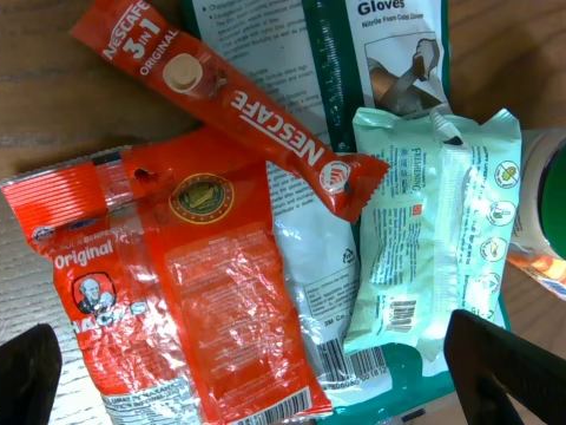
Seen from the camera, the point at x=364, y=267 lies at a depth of 20.4 cm.
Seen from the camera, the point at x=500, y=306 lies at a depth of 23.8 cm.
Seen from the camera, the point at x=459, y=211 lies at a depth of 19.4 cm.
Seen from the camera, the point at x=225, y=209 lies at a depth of 16.8 cm.
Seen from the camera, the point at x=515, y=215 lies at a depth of 20.2 cm.
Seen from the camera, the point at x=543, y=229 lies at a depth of 19.4 cm.
